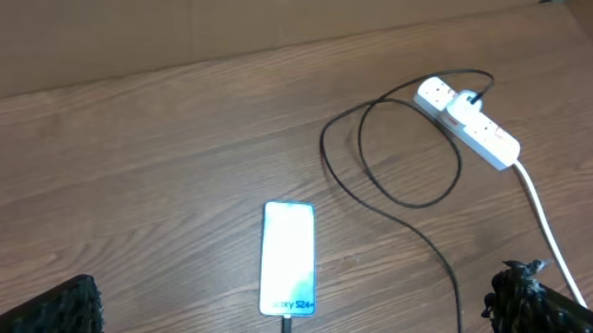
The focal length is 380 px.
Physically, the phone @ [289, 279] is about 15.7 cm in length.
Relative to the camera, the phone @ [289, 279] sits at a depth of 53.4 cm.
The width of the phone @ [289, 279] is 7.5 cm.
